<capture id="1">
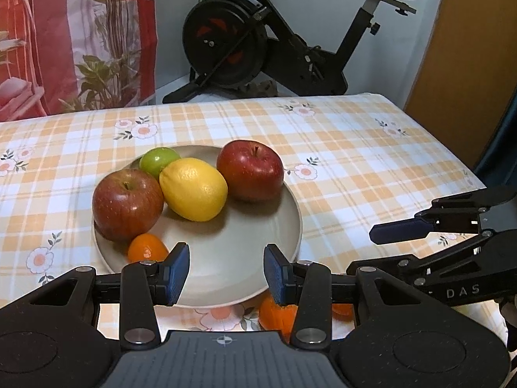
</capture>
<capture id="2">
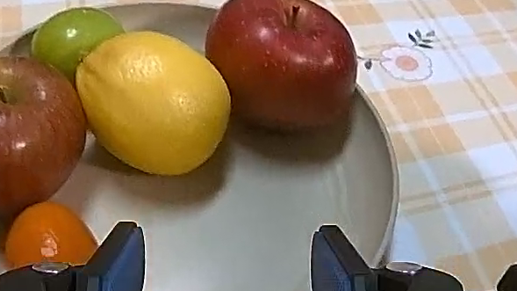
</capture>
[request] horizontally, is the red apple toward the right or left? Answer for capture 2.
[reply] Left
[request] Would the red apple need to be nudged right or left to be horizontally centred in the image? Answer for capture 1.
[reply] Right
